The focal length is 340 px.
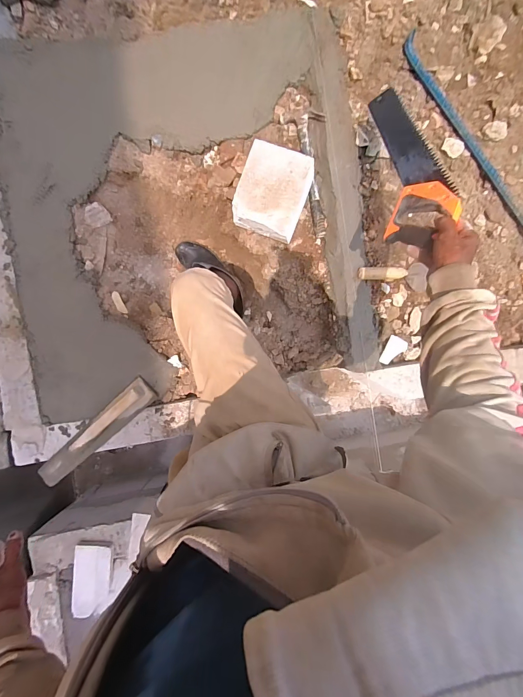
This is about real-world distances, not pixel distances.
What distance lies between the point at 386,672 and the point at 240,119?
119.4 cm

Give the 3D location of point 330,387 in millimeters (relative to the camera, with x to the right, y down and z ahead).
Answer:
(240, 135, 1174)

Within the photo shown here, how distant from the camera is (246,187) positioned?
34.89 inches

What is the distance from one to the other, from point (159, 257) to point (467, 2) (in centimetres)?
123.5

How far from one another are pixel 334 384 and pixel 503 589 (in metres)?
1.092

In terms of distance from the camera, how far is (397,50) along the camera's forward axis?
1005 millimetres

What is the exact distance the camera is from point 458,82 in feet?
3.292

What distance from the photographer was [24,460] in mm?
960

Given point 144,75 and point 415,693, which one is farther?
point 144,75

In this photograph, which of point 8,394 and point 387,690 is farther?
point 8,394

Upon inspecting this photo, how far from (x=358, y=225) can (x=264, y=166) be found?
31.5 centimetres

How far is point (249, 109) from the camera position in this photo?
3.286 ft

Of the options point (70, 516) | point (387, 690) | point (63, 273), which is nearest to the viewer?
point (387, 690)

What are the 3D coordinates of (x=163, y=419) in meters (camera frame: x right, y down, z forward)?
(-0.280, 0.203, 0.965)

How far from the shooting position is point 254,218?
0.890 m

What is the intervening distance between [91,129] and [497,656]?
4.155ft

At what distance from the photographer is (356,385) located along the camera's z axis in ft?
3.854

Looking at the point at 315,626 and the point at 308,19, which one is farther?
the point at 308,19

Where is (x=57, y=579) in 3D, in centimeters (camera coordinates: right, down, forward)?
(-57.0, 64.6, 94.5)

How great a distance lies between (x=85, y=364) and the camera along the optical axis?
3.097 ft

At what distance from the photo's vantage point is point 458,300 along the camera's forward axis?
1.510 feet

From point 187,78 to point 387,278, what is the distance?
0.837 meters

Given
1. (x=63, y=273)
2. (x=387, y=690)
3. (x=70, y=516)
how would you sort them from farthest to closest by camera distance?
(x=70, y=516), (x=63, y=273), (x=387, y=690)
